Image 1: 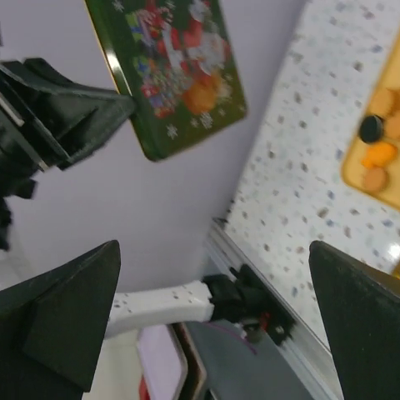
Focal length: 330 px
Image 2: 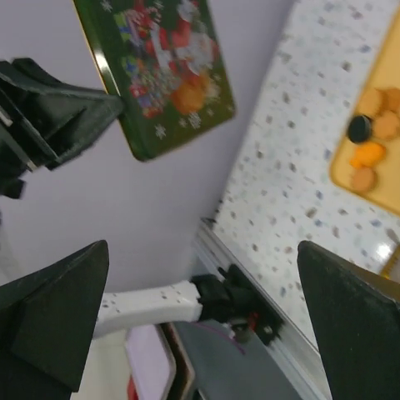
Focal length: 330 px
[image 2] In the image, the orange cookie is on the right.
